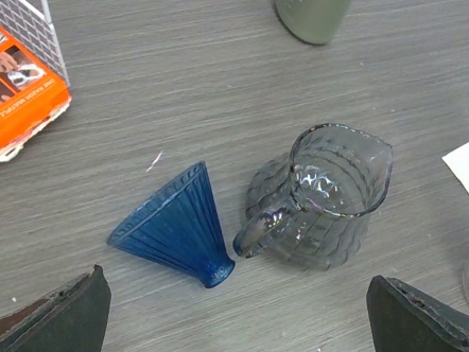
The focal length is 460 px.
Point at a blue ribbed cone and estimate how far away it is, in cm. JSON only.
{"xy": [170, 231], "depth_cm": 32.0}
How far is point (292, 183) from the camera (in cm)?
32.2
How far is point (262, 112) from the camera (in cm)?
45.1
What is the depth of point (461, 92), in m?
0.52
